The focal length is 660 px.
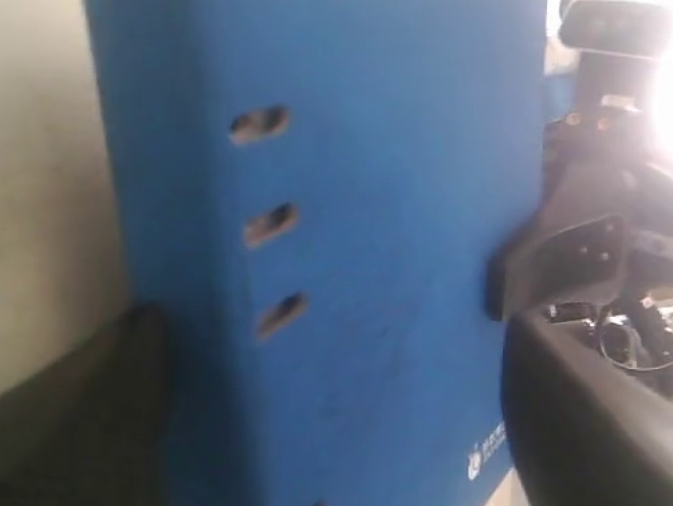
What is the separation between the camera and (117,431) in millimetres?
90

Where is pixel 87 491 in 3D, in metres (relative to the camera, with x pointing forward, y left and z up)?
(0.083, 0.030, -0.028)

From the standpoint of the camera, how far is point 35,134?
0.14 metres

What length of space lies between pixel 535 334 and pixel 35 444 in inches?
2.72

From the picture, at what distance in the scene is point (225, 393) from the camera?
11.3cm

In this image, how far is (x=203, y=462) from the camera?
0.12 meters

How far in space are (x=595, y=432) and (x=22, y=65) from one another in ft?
0.44

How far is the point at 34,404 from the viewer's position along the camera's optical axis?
8.8 centimetres

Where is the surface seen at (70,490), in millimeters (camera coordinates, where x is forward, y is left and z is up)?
(77, 30, -26)

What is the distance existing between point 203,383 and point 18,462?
4.3cm

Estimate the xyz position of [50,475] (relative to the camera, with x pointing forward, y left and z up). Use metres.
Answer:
(0.074, 0.030, -0.024)

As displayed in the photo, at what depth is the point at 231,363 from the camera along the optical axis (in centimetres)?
11.1

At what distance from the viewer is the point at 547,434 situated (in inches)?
3.74

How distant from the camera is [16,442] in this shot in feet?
0.25

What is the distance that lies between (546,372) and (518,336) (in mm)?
13

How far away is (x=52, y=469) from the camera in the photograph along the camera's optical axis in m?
0.07
